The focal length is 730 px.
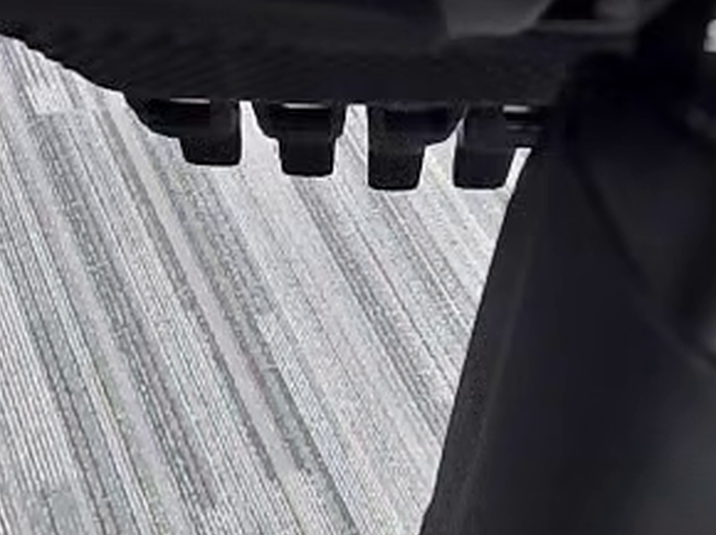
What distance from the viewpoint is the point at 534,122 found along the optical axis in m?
0.095

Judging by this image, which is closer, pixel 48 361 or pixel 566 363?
pixel 566 363

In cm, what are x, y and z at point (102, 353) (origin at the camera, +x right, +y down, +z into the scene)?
(-18.7, 6.3, 54.0)

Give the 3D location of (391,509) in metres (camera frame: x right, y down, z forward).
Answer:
(0.025, 0.180, 0.550)

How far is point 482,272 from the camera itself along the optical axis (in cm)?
71.1

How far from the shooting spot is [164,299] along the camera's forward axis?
0.581 m

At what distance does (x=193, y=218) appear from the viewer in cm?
63.0

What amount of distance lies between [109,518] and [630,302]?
501 millimetres

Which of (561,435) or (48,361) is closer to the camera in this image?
(561,435)

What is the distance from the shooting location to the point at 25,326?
0.532m

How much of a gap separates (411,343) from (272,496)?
0.183m

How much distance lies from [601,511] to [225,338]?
549 millimetres

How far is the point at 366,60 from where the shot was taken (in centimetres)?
6.7

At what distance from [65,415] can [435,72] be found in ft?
1.642

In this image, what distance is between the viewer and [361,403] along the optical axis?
1.936ft

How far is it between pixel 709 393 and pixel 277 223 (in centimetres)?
62.6

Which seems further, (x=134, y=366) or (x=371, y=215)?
(x=371, y=215)

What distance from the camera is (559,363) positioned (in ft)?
0.156

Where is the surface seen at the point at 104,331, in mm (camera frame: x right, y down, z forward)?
(-188, 48, 550)

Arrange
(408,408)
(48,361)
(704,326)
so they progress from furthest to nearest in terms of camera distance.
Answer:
1. (408,408)
2. (48,361)
3. (704,326)

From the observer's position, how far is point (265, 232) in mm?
647

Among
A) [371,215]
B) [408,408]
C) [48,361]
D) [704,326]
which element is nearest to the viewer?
[704,326]

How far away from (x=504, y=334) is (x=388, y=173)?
0.264ft
